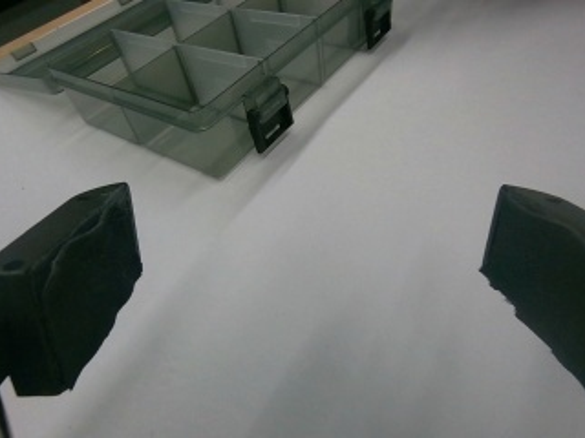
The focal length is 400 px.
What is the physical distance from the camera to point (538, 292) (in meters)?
0.079

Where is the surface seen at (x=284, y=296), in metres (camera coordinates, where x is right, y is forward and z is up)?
(-0.003, 0.153, -0.030)

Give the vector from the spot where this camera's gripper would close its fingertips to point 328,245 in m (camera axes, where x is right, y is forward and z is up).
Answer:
(0.008, 0.054, -0.009)

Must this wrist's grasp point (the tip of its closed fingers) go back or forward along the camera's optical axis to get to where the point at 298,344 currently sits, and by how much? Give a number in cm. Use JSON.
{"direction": "forward", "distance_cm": 2.7}

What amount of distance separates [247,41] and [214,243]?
0.149 meters

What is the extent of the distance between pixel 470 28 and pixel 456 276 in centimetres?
20.6

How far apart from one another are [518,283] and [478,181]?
105 millimetres

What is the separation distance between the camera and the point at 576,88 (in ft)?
0.699

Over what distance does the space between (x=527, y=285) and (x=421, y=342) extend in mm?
59

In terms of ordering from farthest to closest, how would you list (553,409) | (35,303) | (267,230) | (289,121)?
(289,121), (267,230), (553,409), (35,303)

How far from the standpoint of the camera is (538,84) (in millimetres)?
219

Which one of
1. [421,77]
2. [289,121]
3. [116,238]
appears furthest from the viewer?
[421,77]

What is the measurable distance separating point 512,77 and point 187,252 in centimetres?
20.4

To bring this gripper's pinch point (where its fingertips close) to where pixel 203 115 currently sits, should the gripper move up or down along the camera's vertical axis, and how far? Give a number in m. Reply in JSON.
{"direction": "up", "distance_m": 0.047}

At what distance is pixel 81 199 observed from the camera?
85 millimetres

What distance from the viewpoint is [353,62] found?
26.4cm

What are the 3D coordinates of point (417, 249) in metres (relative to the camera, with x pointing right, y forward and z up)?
(0.050, 0.159, -0.012)

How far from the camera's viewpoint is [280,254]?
16.6 cm

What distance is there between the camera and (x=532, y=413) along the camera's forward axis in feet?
0.379

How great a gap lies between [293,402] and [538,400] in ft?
0.239

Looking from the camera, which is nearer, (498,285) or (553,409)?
(498,285)

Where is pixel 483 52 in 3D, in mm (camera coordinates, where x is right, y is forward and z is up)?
(120, 250, 105)

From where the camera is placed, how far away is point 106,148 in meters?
0.238

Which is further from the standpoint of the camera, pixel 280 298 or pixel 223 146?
pixel 223 146

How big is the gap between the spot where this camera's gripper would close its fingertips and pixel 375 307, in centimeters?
5.0

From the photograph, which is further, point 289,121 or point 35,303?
point 289,121

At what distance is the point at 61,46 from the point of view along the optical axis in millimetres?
239
